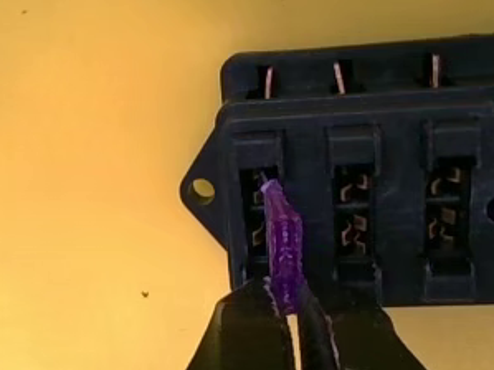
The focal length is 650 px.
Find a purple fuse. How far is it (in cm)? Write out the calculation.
Position in the image: (281, 246)
Opposite edges: (278, 181), (292, 312)
Size in the image = sqrt((292 - 278)^2 + (312 - 181)^2) = 132 px
True size: about 2.1 cm
Depth = focal length * true size / size in the image = 650 * 2.1 / 132 = 10.3 cm
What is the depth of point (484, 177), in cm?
9.7
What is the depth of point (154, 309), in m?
0.137
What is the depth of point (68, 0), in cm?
11.9
